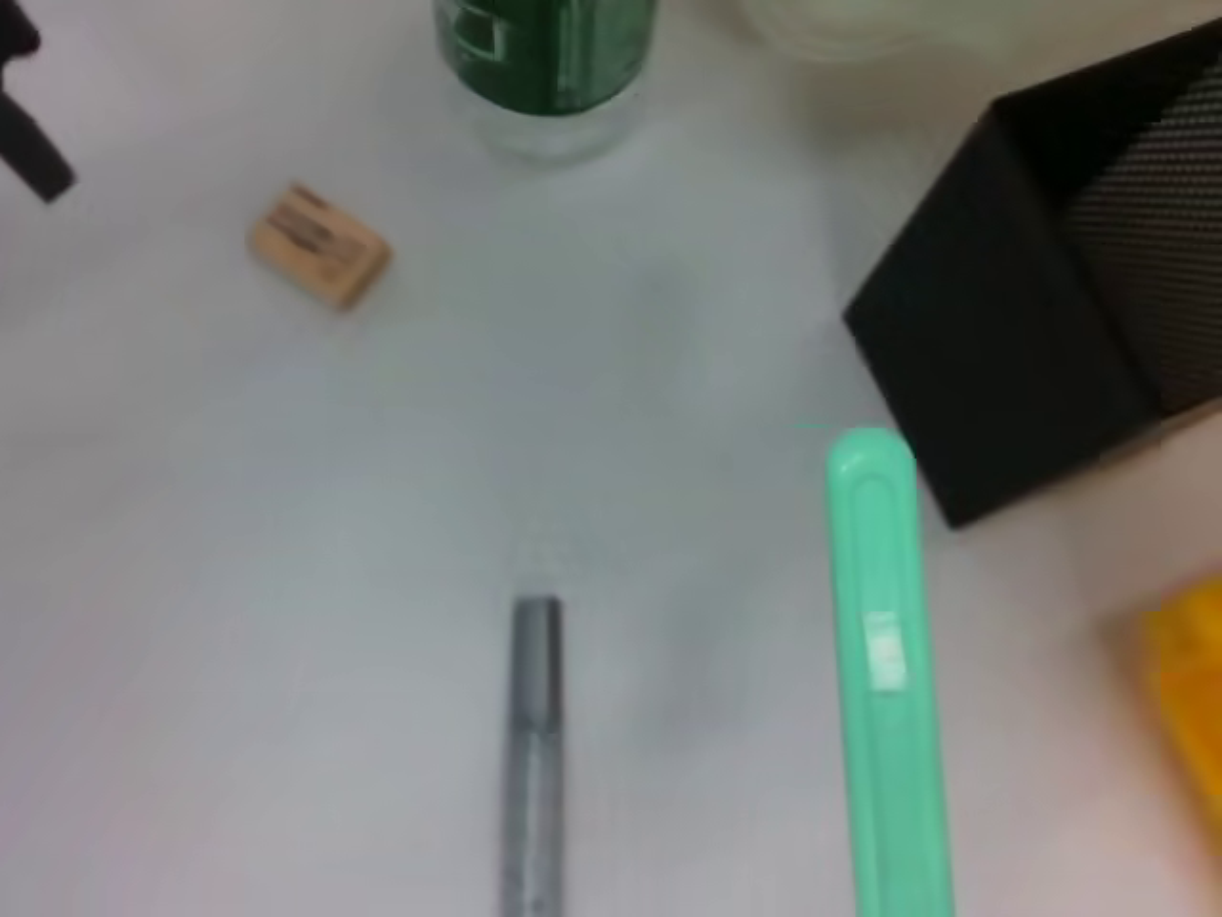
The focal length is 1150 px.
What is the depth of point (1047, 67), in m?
0.360
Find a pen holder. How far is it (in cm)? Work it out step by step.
Location: (1070, 289)
Edge pixels: (1000, 97), (1150, 438)
Span in the image = √((1150 - 1000)² + (438 - 97)²) = 373 px
Physical span ≈ 7.3 cm
Distance = focal length × physical span / span in the image = 1150 × 7.3 / 373 = 22.5 cm
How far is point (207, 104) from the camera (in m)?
0.341
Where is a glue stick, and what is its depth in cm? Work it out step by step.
Location: (533, 755)
Edge pixels: (505, 756), (562, 756)
Span in the image = 562 - 505 = 57 px
Physical span ≈ 1.5 cm
Distance = focal length × physical span / span in the image = 1150 × 1.5 / 57 = 30.3 cm
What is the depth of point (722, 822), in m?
0.299
